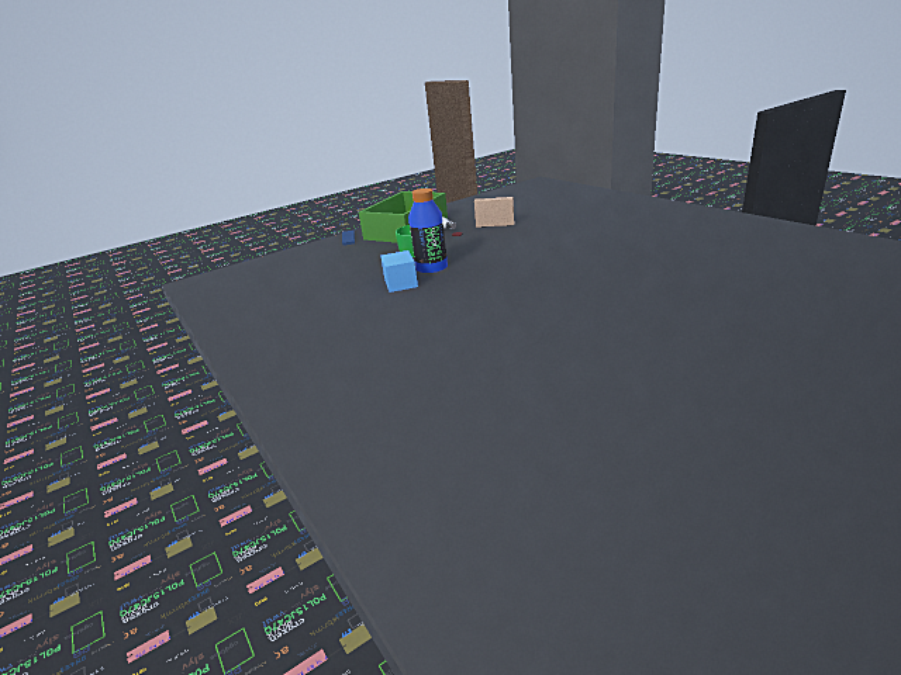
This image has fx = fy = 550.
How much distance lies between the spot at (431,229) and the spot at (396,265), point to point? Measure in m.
about 0.083 m

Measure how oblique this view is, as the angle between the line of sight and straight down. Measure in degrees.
about 61°

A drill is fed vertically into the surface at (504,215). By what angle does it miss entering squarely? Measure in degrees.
about 90°

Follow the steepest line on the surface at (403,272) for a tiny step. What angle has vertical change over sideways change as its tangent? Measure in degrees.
about 89°

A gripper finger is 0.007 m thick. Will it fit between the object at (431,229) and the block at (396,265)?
yes

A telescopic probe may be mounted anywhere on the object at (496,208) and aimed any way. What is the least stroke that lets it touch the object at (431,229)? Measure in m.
about 0.169 m

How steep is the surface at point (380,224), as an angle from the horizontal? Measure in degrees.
about 90°

